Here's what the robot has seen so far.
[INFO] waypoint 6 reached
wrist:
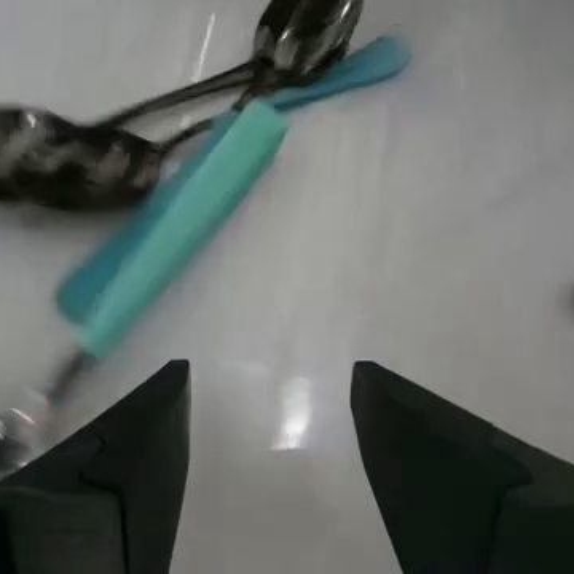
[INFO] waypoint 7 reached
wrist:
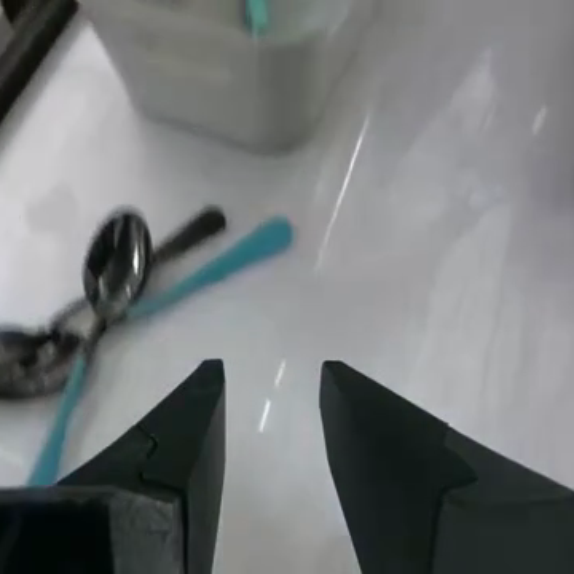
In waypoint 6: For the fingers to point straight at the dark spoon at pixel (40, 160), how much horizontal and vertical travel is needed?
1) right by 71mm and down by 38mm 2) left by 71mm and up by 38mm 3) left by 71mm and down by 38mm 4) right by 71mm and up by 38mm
2
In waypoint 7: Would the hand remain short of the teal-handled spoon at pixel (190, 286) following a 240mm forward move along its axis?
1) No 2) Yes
1
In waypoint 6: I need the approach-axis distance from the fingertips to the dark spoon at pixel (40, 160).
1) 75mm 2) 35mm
1
